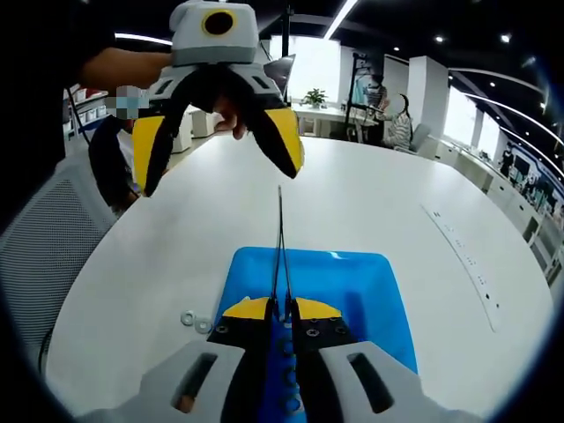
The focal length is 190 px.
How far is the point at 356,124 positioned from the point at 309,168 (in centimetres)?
194.7

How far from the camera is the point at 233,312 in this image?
0.08m

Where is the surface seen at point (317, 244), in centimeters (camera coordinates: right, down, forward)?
(4.1, 3.5, 21.9)

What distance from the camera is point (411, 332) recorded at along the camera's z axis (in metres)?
0.12

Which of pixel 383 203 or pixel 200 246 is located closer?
pixel 200 246

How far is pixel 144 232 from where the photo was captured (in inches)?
8.52

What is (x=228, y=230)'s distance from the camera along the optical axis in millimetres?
233

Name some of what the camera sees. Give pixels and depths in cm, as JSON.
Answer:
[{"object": "open container", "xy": [352, 290], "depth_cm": 15.4}, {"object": "tweezers", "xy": [279, 233], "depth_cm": 23.2}]

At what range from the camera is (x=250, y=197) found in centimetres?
29.8

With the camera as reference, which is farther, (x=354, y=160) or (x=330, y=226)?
(x=354, y=160)

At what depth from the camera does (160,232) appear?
0.22 m

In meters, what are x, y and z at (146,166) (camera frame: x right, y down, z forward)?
(-0.067, -0.024, 0.071)

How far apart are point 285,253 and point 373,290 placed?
3.24 inches

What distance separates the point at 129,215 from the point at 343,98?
439.5 centimetres

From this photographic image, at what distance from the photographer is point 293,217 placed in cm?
26.0

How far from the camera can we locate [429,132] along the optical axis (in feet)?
4.85

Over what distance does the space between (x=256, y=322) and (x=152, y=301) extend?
137mm

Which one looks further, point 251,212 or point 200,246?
point 251,212
